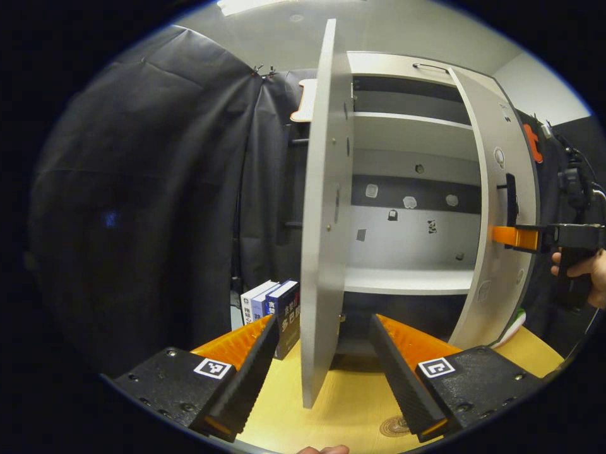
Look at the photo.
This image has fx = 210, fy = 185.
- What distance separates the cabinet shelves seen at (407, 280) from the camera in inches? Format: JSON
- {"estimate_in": 16.8}
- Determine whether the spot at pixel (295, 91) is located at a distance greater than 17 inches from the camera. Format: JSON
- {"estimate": true}
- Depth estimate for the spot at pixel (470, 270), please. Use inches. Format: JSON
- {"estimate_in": 18.4}
